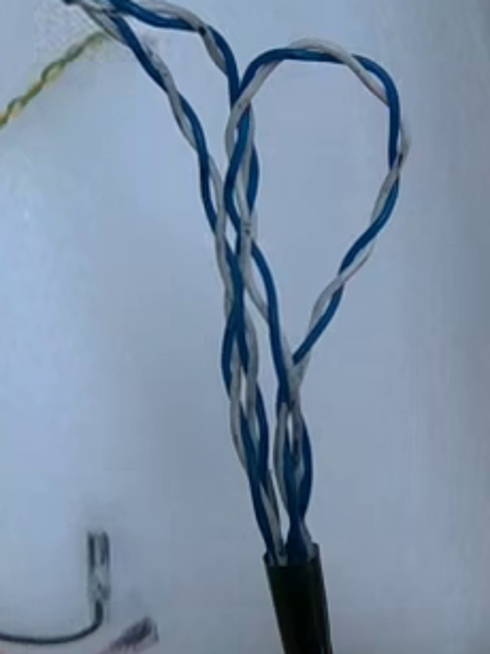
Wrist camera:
**Question:** How much distance separates the camera from the spot at pixel x=64, y=214? (in inches) Use a full sentence.
**Answer:** By my estimate, the spot at pixel x=64, y=214 is 8.0 inches from the camera.

**Question:** distance the spot at pixel x=64, y=214 and the spot at pixel x=267, y=599
(in inches) Use a full sentence.
**Answer:** The 3D distance between the spot at pixel x=64, y=214 and the spot at pixel x=267, y=599 comes to 4.4 inches.

**Question:** Any idea how far the spot at pixel x=316, y=33 is from the spot at pixel x=209, y=520? (in inches) Use a full sentence.
**Answer:** A string stretched from the spot at pixel x=316, y=33 to the spot at pixel x=209, y=520 would measure 4.8 inches.

**Question:** I need to know if the spot at pixel x=267, y=599 is closer than 16 inches to the camera.
**Answer:** yes

**Question:** Are the camera and the spot at pixel x=354, y=337 more than 20 inches apart?
**Answer:** no

**Question:** How far back from the lens is the spot at pixel x=316, y=33? (in inches) Use a full sentence.
**Answer:** Measured from the camera, the spot at pixel x=316, y=33 is 7.5 inches away.

**Question:** depth of the spot at pixel x=410, y=126
(in inches) Use a full sentence.
**Answer:** The distance between the lens and the spot at pixel x=410, y=126 is 7.7 inches.

